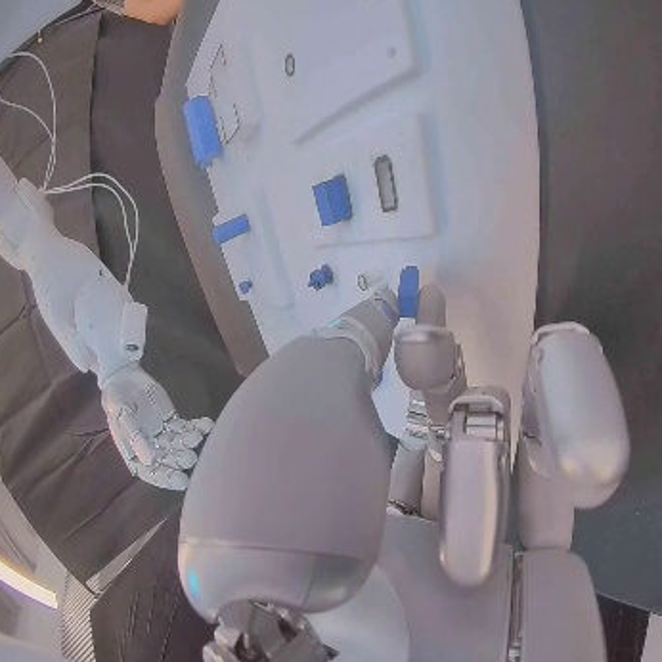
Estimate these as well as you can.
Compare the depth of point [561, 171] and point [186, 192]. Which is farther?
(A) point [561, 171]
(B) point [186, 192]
B
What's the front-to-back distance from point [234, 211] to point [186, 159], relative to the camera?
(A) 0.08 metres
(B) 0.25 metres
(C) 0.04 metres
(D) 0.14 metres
D
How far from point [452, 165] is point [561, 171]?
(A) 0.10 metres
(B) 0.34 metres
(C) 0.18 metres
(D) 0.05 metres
D
